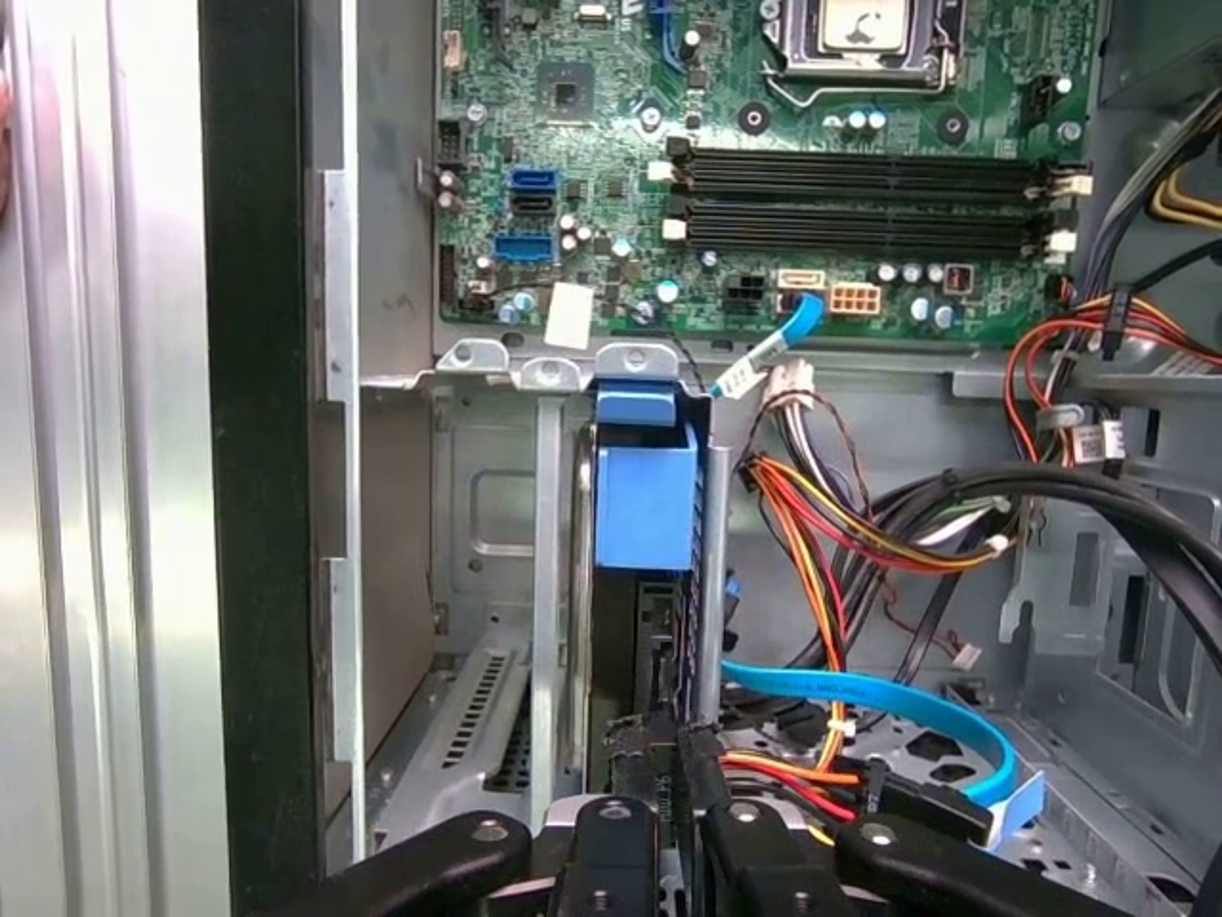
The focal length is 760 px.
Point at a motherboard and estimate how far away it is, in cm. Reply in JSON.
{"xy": [694, 161], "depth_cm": 28.3}
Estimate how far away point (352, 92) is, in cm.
14.5
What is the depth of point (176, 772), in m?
0.342
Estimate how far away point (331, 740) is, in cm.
15.9
